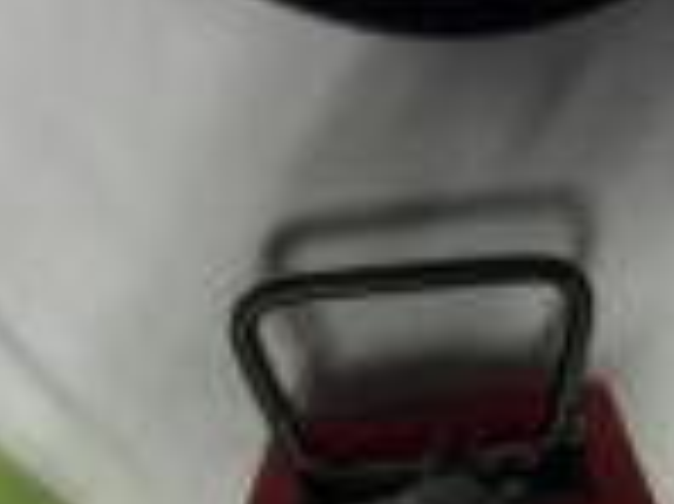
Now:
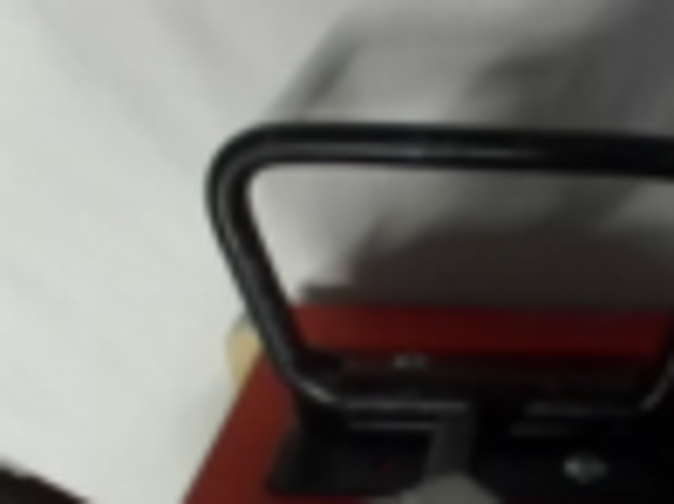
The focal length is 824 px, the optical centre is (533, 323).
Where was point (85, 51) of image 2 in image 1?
[163, 464]
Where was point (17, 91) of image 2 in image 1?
[115, 495]
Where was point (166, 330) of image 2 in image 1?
out of view
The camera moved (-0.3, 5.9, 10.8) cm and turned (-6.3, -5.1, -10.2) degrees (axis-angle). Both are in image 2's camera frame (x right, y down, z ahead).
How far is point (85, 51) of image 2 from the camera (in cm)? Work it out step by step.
Same point in image 1: (163, 464)
Lens distortion: small
With the camera's turn undone = (163, 464) rotated by (6.3, 5.1, 10.2) degrees = (240, 311)
Disparity in y = 311 − 51 = 260 px
Pixels from centre = 311 − 323 = -12 px
Depth = (focal length × move down − pixels from centre × move ahead) ÷ disparity = (824 × 5.9 − (-12) × 10.8) ÷ 260 = (4861.6 − (-129.6)) ÷ 260 = 4991.2 ÷ 260 = 19.2 cm
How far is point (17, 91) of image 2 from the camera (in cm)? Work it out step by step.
Same point in image 1: (115, 495)
Lens distortion: small
With the camera's turn undone = (115, 495) rotated by (6.3, 5.1, 10.2) degrees = (193, 332)
Disparity in y = 332 − 91 = 241 px
Pixels from centre = 332 − 323 = 9 px
Depth = (focal length × move down − pixels from centre × move ahead) ÷ disparity = (824 × 5.9 − 9 × 10.8) ÷ 241 = (4861.6 − 97.2) ÷ 241 = 4764.4 ÷ 241 = 19.8 cm
